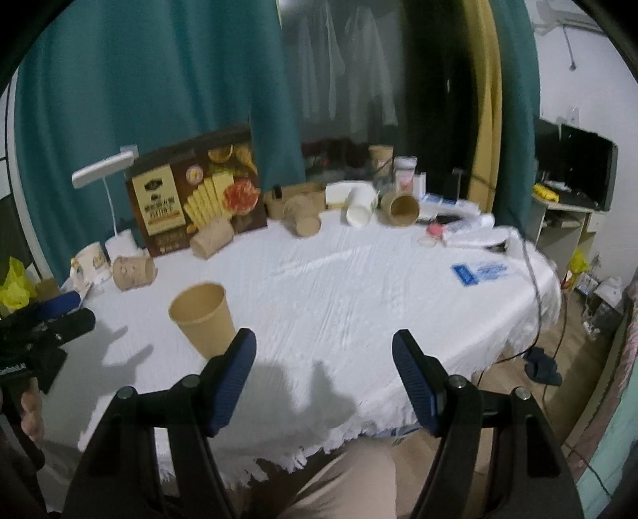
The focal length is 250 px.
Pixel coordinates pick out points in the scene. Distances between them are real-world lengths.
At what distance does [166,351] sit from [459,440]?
354mm

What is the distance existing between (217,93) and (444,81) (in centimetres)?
94.7

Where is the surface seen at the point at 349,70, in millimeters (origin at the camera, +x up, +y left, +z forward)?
(957, -131, 901)

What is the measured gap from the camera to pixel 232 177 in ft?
1.678

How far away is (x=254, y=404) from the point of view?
0.714 ft

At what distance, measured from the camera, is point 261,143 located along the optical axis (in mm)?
589

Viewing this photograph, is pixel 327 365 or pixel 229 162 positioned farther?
pixel 229 162

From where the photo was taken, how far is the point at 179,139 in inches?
20.30

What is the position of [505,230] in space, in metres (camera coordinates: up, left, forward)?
(0.075, -0.378, 0.397)

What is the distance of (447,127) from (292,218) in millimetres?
896

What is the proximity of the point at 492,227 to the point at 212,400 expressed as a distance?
0.582 metres

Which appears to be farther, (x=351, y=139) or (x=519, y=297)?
(x=351, y=139)

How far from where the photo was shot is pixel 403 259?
40.8 centimetres

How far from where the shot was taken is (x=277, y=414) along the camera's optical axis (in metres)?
0.207

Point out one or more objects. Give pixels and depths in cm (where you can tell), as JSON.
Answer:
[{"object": "blue packet", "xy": [479, 274], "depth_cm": 34.5}, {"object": "printed box", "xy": [199, 196], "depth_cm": 50.5}, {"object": "white desk lamp", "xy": [104, 168]}]

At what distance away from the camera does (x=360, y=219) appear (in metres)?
0.533

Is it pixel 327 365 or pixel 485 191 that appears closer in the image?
pixel 327 365

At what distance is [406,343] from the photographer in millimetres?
99
